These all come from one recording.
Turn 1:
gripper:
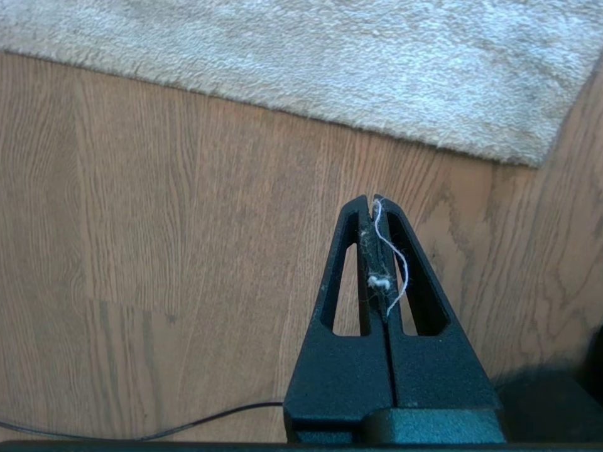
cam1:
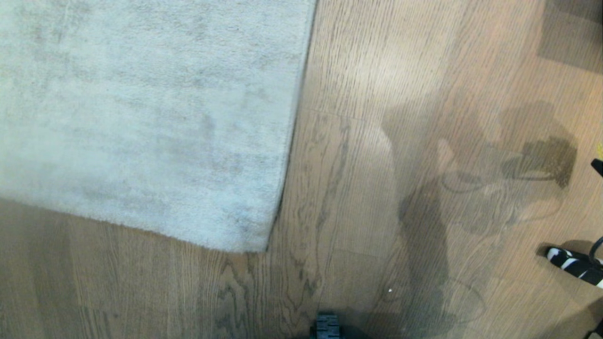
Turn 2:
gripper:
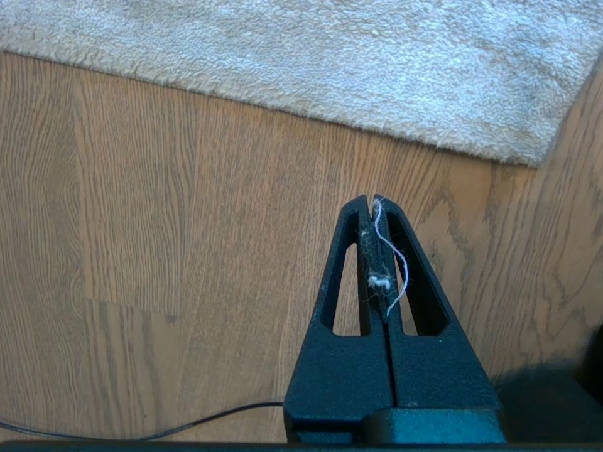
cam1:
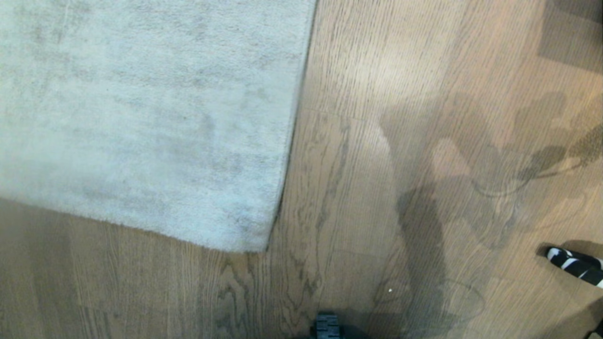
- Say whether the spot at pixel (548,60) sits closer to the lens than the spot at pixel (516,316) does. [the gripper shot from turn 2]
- Yep.
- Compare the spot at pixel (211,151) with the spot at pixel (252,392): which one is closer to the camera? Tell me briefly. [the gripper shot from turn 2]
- Pretty sure it's the spot at pixel (211,151).
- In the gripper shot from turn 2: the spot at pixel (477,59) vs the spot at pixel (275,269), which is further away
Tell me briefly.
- The spot at pixel (275,269), by depth.
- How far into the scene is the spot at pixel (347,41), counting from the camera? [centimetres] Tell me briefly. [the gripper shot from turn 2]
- 37.9 cm or so.
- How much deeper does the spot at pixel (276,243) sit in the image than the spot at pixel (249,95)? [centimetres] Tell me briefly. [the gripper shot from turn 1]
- It's 7.4 cm deeper.
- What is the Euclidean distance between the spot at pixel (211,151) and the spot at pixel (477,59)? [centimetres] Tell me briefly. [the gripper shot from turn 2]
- About 27.9 cm apart.
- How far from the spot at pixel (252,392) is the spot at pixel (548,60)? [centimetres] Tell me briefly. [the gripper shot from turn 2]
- My estimate is 53.1 cm.
